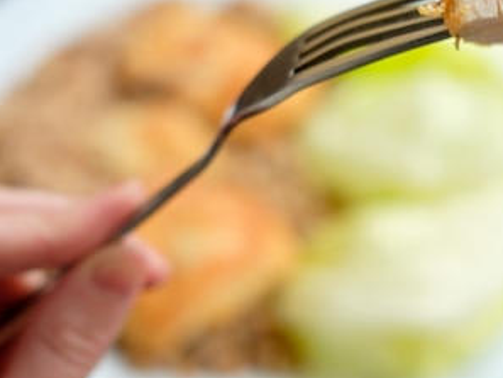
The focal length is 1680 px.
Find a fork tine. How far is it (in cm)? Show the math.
Pixel: (375, 50)
Edge pixels: (295, 80), (444, 24)
Apparent size = sqrt((444 - 295)^2 + (80 - 24)^2) = 159 px
Physical size: about 3.5 cm
Distance = focal length * physical size / apparent size = 1680 * 3.5 / 159 = 37.0 cm
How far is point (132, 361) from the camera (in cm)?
53.7
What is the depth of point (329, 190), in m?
0.60
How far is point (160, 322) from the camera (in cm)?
53.5
